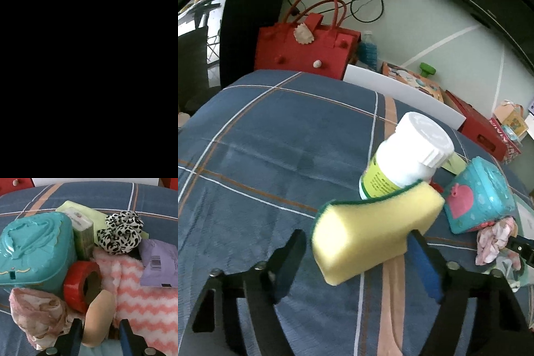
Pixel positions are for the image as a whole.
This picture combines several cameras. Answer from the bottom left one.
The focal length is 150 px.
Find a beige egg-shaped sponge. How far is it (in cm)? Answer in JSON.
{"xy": [100, 314], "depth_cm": 11.2}
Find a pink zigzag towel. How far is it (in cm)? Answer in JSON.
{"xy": [157, 304], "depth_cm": 13.8}
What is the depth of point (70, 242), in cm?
12.9
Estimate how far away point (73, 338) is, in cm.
9.2
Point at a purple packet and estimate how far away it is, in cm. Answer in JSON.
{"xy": [165, 268], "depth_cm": 13.3}
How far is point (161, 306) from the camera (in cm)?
13.5
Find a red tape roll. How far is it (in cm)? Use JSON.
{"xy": [79, 282], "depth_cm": 12.5}
